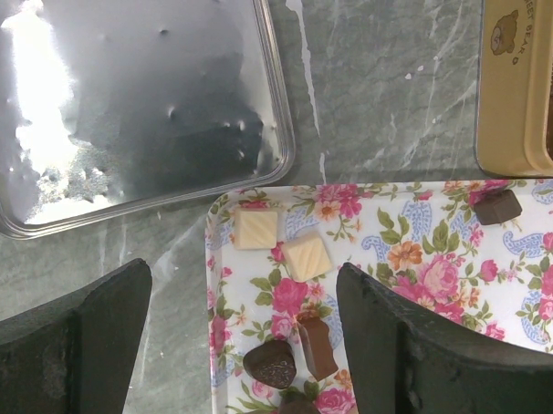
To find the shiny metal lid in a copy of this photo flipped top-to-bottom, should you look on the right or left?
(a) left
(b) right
a

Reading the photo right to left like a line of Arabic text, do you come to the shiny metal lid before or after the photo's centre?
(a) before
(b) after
b

